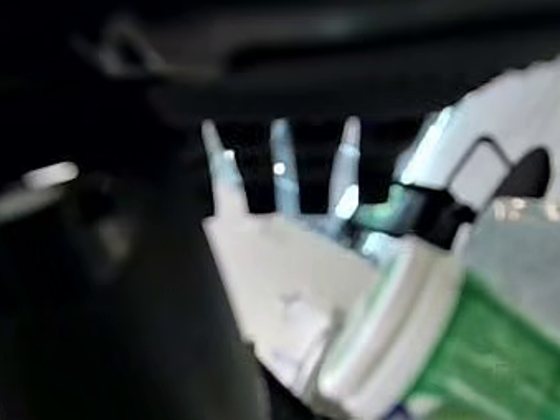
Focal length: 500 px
What is the depth value of pixel (x=147, y=101)? Roughly is fine. Spell it out. -> Six centimetres
What's the camera depth reading for pixel (x=195, y=114)? Roughly is fine. Spell it out. -> Seven centimetres
What distance separates pixel (x=116, y=233) from the camera? Roughly is fine. Spell it out. -> Six centimetres
What's the z-distance of pixel (x=208, y=273) from the camera? Roughly is fine. Spell it out. -> Eight centimetres
I need the actual distance from pixel (x=418, y=48) to pixel (x=208, y=273), not the on-screen one. Roughly is fine. Spell it out. -> Four centimetres
How much distance lies between pixel (x=195, y=114) and pixel (x=557, y=303), point to point? Roughly is fine. Spell it out. -> Twenty-five centimetres
Please verify whether the lens is less than 15 centimetres from pixel (x=557, y=303). -> No
How far back from the lens is pixel (x=418, y=48)? Roughly is fine. Spell it out. -> Six centimetres
